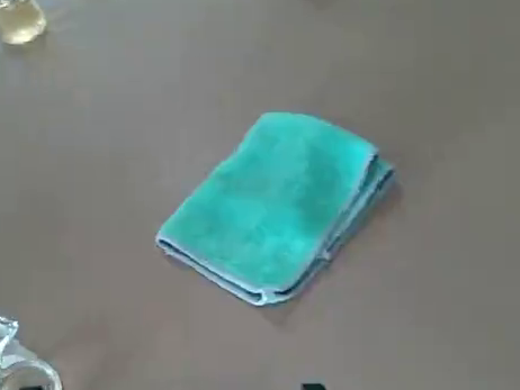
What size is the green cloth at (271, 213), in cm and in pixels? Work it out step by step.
Physical span ≈ 14.2 cm
Endpoints: (213, 279), (345, 132)
Apparent span = √((345 - 213)² + (279 - 132)²) = 198 px
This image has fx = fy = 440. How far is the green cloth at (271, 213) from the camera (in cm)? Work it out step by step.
Distance = focal length × physical span / apparent span = 440 × 14.2 / 198 = 31.6 cm
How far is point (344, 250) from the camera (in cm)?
29.0
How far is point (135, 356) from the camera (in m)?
0.282
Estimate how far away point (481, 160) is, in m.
0.304
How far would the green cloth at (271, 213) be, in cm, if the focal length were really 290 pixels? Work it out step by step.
Distance = focal length × physical span / apparent span = 290 × 14.2 / 198 = 20.8 cm
